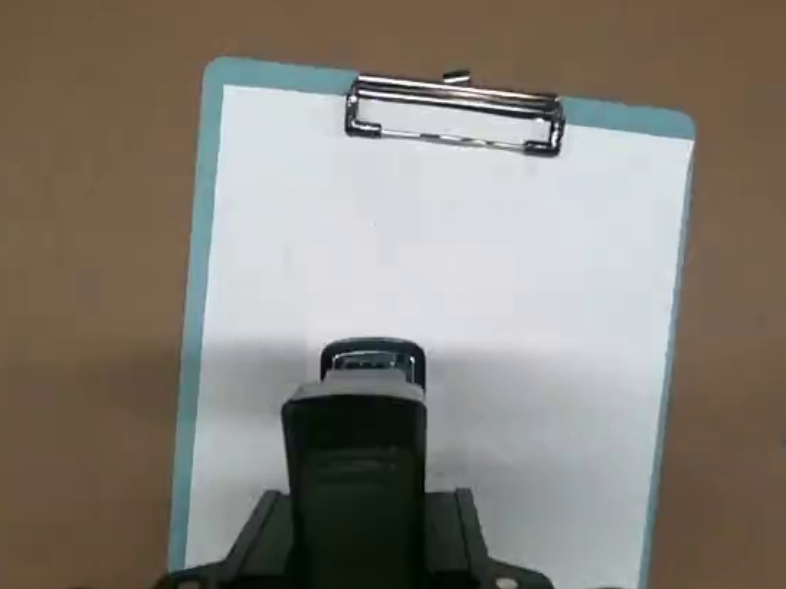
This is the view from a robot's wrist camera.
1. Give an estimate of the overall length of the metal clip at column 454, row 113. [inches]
Roughly 3.8 in at its longest.
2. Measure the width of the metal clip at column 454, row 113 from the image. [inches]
I'd estimate 1.3 in.
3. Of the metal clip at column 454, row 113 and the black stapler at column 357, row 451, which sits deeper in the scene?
The metal clip, it's more distant.
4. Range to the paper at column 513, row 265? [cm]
Its depth is about 25.0 cm.
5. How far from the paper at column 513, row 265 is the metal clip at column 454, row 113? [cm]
Straight line: 7.2 cm.
